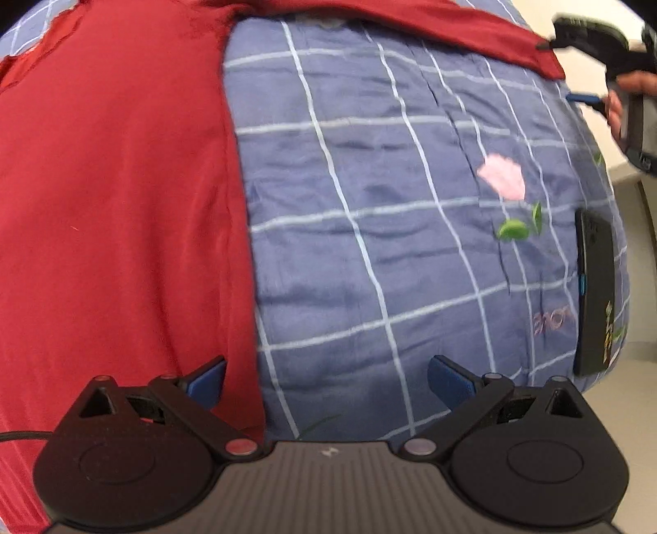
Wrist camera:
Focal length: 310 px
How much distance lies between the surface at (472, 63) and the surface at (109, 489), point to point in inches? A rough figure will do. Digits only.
14

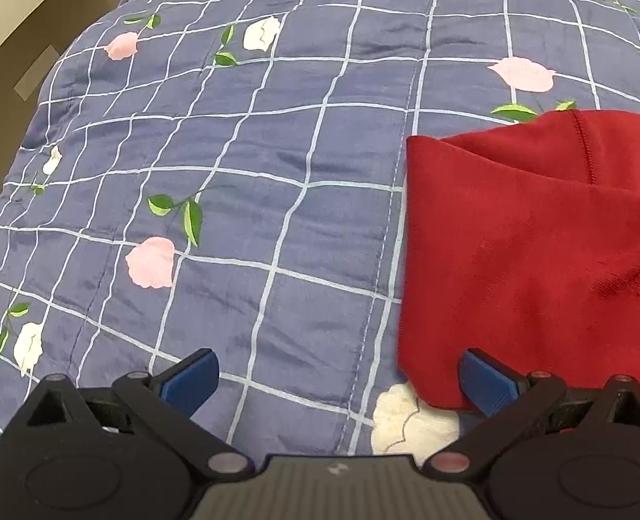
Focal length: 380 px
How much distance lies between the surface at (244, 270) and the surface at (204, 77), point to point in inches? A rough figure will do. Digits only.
9

